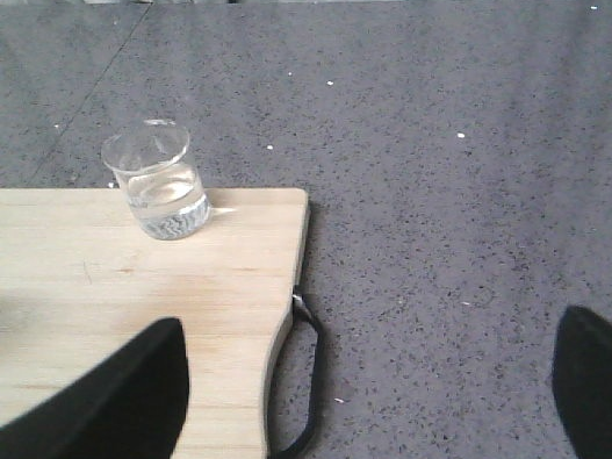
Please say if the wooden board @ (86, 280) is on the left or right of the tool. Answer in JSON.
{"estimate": "left"}
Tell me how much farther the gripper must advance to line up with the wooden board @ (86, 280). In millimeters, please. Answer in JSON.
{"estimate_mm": 205}
